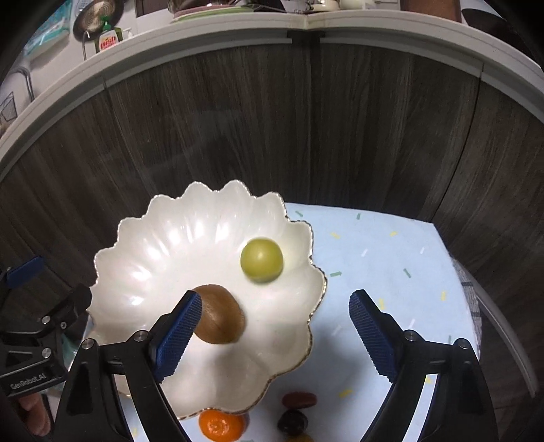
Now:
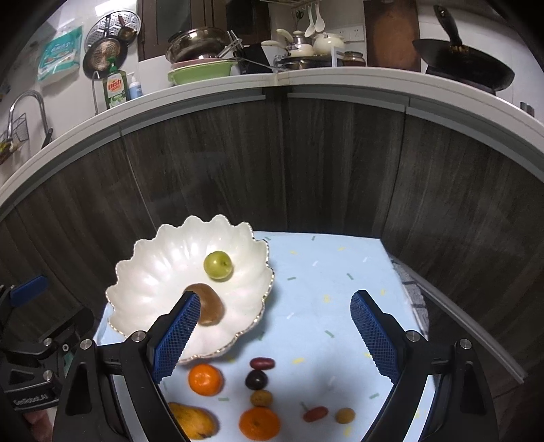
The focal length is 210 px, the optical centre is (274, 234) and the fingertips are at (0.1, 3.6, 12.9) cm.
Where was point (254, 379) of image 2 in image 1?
[291, 424]
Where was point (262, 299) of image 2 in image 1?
[309, 318]
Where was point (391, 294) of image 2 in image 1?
[452, 299]
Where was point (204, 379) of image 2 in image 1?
[221, 428]
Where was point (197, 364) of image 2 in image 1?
[210, 412]
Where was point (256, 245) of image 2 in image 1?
[292, 228]
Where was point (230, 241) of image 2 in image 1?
[249, 219]
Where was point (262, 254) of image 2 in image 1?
[301, 242]
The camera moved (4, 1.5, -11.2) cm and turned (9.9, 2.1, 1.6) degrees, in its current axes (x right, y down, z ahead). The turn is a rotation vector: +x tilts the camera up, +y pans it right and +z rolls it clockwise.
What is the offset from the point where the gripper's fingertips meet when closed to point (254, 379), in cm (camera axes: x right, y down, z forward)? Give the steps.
Match in image 1: (291, 424)
Lens distortion: too large to triangulate
Depth by eye: about 20.9 cm
Right of the camera: about -2.4 cm
Down from the camera: about 17.5 cm
From the fingertips = (right, down, depth) - fingertips = (-2.4, 17.5, 20.9) - (0.1, 3.6, 12.9) = (-2.5, 13.9, 8.0) cm
Between the fingers? no
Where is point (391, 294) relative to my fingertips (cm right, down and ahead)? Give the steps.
Match in image 1: (452, 299)
Lens distortion: too large to triangulate
Depth by eye: about 29.8 cm
Right of the camera: about 19.2 cm
Down from the camera: about 10.0 cm
From the fingertips = (right, down, depth) - fingertips = (19.2, 10.0, 29.8) - (0.1, 3.6, 12.9) = (19.1, 6.4, 16.9) cm
Between the fingers? no
